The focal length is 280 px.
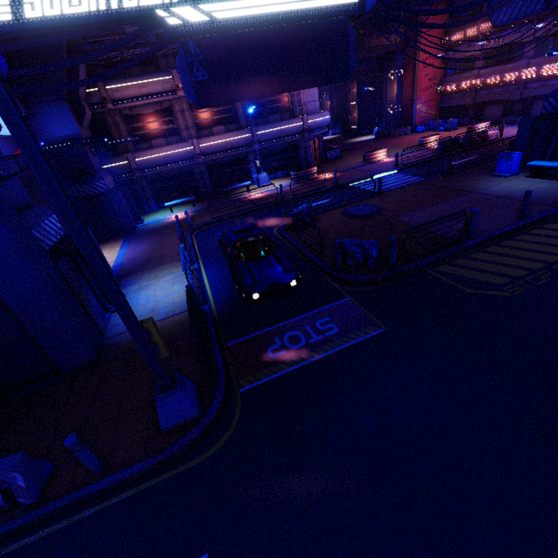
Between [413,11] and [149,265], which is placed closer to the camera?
[413,11]

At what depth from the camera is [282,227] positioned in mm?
15336

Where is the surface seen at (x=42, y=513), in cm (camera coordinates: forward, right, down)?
(500, -425, 421)

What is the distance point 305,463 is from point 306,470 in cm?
12

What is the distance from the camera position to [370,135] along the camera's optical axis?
4209cm

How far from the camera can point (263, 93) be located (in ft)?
13.6

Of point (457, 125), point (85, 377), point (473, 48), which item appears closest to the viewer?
point (85, 377)

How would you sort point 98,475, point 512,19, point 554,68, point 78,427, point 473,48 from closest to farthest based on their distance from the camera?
point 98,475 → point 78,427 → point 512,19 → point 554,68 → point 473,48

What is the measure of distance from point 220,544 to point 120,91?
82.7 feet

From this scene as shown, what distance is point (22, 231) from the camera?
22.7ft

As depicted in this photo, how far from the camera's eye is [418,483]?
180 inches

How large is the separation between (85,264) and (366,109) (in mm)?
46303

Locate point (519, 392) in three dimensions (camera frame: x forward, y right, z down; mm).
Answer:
(5523, 4755, 2253)

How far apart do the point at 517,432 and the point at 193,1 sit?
827 cm

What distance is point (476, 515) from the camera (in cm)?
411

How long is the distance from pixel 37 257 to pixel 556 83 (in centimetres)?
3994

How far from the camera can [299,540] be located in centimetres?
421

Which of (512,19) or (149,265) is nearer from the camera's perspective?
(149,265)

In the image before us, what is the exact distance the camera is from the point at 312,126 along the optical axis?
82.8 ft

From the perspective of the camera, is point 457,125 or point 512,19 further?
point 457,125

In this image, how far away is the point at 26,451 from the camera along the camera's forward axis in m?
6.16

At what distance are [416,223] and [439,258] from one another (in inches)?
124

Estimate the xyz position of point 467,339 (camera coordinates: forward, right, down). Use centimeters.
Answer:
(685, 464, 149)
